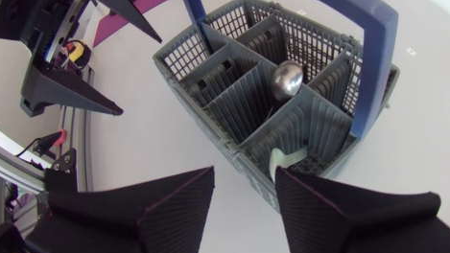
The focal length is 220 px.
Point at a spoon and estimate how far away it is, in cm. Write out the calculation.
Position in the image: (287, 78)
Opposite edges: (270, 89), (297, 93)
Size in pixels = √((297 - 270)² + (93 - 89)²) = 27 px
Real size ≈ 2.3 cm
Depth = focal length · real size / size in pixels = 220 · 2.3 / 27 = 18.7 cm
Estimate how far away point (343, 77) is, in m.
0.202
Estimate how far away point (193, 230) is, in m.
0.095
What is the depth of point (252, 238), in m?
0.221
